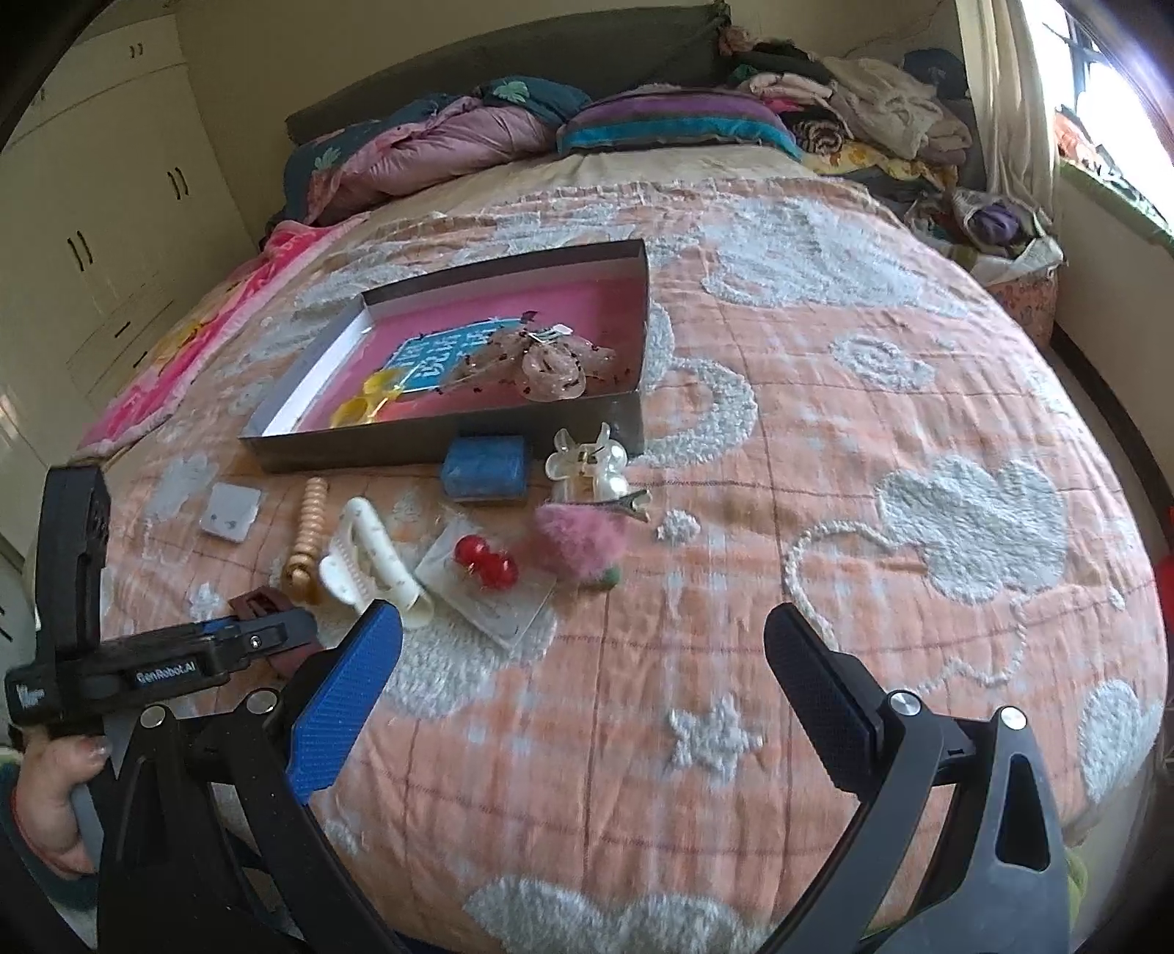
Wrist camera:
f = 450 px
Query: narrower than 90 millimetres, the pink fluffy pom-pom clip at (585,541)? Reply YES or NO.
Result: YES
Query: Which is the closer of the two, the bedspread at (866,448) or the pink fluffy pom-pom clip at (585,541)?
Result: the pink fluffy pom-pom clip
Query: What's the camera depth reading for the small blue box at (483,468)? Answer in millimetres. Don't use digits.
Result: two hundred twenty millimetres
